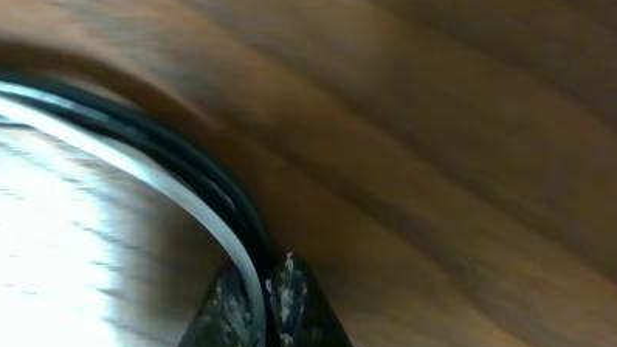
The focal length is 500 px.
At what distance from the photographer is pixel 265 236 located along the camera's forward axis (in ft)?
0.316

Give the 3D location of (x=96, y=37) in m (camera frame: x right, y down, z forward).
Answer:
(-0.038, -0.024, 0.084)

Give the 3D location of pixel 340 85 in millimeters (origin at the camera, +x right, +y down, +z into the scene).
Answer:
(6, -16, 93)

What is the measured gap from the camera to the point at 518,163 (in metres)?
0.102

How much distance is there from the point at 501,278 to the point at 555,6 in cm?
5.3

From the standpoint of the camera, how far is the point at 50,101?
0.084 m

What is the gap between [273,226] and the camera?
97 millimetres

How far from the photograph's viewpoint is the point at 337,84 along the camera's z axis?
93 mm

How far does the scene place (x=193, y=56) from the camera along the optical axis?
3.45 inches

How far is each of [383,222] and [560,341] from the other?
0.154 ft

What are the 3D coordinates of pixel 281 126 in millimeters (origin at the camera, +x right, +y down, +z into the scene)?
(-5, -9, 93)

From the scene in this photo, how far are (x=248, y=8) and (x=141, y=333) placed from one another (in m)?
0.066

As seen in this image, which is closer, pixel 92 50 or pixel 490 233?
pixel 92 50

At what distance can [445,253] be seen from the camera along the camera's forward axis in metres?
0.104

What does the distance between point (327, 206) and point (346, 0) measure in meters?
0.038

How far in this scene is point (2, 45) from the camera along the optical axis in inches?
3.22

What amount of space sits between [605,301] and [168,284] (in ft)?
0.294

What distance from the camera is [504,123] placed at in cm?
10.0

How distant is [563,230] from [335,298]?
0.048 metres
